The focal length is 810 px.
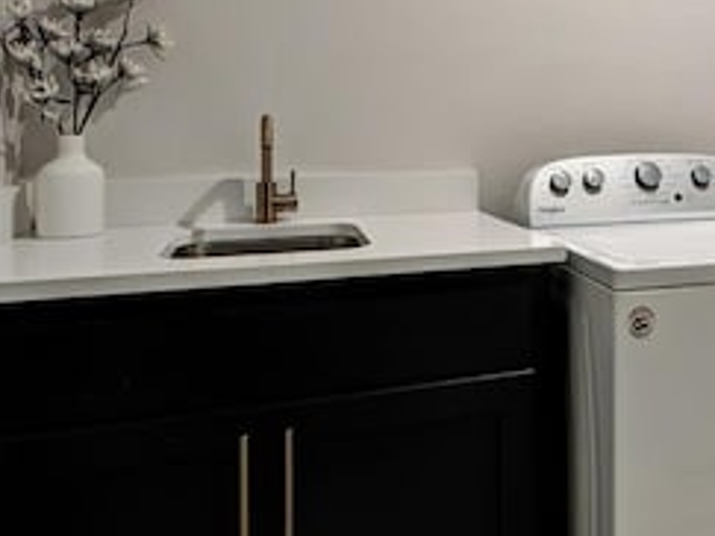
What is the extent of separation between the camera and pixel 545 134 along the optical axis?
2089 mm

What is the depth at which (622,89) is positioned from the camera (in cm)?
210

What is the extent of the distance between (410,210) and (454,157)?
7.0 inches

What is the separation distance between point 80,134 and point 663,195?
51.8 inches

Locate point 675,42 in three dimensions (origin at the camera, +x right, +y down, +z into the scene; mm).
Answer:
(891, -631, 2112)

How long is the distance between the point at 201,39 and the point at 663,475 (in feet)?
4.46

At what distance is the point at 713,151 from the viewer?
2.17 meters

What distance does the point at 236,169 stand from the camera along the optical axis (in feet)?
6.55

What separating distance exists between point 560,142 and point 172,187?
3.11 feet

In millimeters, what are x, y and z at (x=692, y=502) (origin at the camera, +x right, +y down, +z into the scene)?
(595, 415, 1410)

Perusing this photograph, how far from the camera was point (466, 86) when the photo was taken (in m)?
2.04

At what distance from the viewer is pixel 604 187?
1915 millimetres

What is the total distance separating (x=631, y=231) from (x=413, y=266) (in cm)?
68

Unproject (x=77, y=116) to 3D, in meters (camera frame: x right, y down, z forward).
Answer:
(-0.55, -0.33, 1.85)

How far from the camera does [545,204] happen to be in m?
1.88

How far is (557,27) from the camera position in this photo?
2054 mm

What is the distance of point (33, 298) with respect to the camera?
135 cm

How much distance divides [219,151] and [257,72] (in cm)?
20
